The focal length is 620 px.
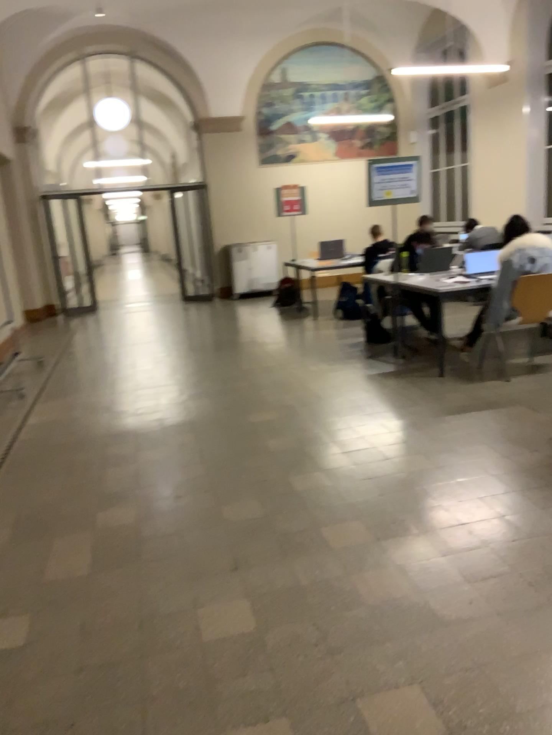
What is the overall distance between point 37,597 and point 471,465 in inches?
86.8

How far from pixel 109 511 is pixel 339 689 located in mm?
1680

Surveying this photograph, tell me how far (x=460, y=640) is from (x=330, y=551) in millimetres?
700

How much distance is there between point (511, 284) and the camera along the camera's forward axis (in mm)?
4824

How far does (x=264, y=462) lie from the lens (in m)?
3.61

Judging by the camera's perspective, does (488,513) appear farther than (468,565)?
Yes

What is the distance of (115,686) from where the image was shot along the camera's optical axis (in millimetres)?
1919

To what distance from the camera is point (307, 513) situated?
293cm

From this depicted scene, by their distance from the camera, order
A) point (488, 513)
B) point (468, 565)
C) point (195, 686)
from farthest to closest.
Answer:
point (488, 513), point (468, 565), point (195, 686)

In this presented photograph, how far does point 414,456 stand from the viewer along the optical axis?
3.49 metres

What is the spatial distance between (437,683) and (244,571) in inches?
35.6

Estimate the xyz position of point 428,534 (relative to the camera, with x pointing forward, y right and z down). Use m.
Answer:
(2.64, 0.66, 0.75)

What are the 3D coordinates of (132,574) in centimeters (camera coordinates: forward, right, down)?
(253, -59, 88)

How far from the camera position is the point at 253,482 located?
3.35 meters

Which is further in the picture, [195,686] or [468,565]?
[468,565]

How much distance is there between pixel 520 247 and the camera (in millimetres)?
4812

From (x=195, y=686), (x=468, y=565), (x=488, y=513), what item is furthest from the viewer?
(x=488, y=513)

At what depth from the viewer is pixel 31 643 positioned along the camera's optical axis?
2.16 m

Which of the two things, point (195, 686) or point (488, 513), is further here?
point (488, 513)

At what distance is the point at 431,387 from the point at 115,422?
2.41m

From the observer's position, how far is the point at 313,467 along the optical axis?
3469 millimetres

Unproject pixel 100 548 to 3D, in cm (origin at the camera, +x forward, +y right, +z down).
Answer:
(276, -78, 85)

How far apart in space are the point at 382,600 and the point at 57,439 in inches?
111
